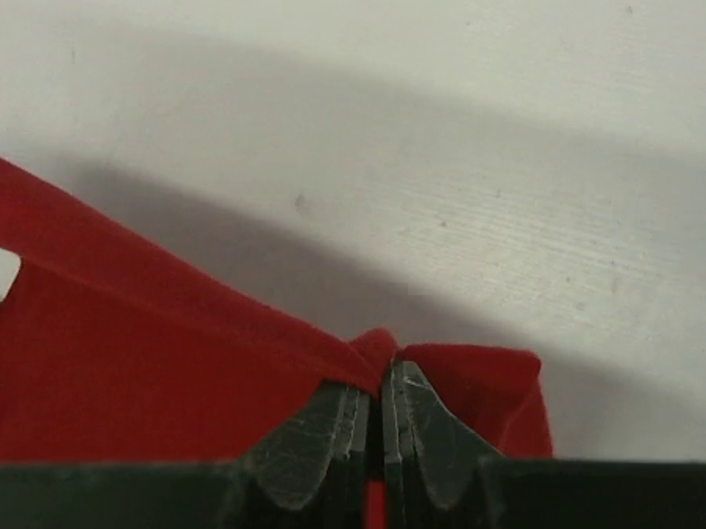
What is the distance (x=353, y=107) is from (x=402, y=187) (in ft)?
0.235

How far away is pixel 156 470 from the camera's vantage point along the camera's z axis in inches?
1.35

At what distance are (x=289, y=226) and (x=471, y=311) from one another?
14.9 cm

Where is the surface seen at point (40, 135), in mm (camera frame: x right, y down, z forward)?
(-291, -120, 584)

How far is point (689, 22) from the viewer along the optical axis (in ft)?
1.127

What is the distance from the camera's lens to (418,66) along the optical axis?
0.417 metres

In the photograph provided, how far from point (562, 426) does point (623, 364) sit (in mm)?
50

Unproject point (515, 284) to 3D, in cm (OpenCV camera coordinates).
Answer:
(9.9, 1.2, 37.3)

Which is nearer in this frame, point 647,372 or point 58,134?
point 647,372

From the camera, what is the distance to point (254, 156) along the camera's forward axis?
471 millimetres

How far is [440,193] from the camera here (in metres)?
0.401

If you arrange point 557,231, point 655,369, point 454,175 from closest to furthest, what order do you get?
point 655,369 → point 557,231 → point 454,175

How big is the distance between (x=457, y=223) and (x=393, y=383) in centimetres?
28.6

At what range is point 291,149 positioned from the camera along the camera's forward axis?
457mm

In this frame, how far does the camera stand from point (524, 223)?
0.374m

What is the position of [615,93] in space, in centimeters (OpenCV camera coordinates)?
(15.5, -10.1, 35.8)

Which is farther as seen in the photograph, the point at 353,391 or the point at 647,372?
the point at 647,372

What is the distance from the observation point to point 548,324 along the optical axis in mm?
362

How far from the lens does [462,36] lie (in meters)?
0.405

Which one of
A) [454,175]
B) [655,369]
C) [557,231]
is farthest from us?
[454,175]

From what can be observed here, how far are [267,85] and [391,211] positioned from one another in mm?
147

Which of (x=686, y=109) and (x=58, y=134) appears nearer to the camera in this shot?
(x=686, y=109)

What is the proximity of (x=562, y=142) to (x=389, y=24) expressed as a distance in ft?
0.495
